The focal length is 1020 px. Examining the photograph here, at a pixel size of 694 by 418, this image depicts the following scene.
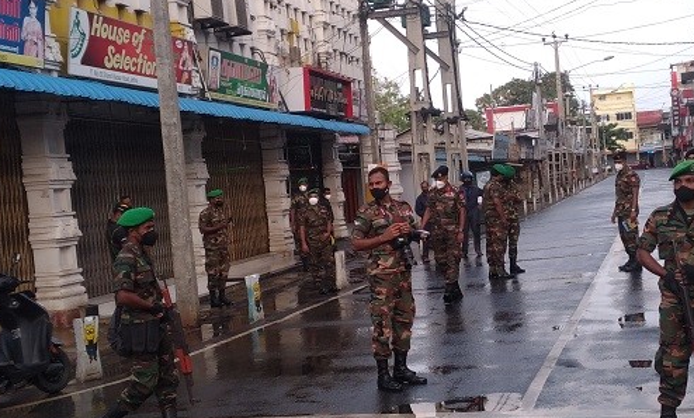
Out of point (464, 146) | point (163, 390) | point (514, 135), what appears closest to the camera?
point (163, 390)

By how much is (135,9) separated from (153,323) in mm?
13822

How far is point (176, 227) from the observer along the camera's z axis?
534 inches

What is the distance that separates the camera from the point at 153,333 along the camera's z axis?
6.84 meters

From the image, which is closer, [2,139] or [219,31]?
[2,139]

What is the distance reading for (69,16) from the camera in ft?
50.1

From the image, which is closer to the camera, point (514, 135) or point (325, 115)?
point (325, 115)

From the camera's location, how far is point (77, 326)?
10117 mm

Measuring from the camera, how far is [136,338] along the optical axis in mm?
6797

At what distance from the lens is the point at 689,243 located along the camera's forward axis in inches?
248

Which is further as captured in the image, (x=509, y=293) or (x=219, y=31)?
(x=219, y=31)

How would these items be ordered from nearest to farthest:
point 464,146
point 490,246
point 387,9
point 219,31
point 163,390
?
point 163,390
point 490,246
point 219,31
point 387,9
point 464,146

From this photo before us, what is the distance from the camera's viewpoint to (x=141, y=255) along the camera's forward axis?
698cm

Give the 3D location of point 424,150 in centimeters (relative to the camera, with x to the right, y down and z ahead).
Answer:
(232, -173, 3025)

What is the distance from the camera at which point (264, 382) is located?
9.23m

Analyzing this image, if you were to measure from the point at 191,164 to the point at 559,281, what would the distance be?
8.48 m

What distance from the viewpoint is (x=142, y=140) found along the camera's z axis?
1978 cm

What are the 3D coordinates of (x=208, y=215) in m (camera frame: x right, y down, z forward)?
(-2.12, 0.10, 15.62)

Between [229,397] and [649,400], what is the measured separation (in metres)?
3.48

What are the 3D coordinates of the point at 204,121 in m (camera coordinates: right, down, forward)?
(-3.08, -1.89, 22.02)

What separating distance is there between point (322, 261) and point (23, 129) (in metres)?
5.14

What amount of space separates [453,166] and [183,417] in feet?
81.1

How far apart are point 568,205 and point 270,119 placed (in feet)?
86.5
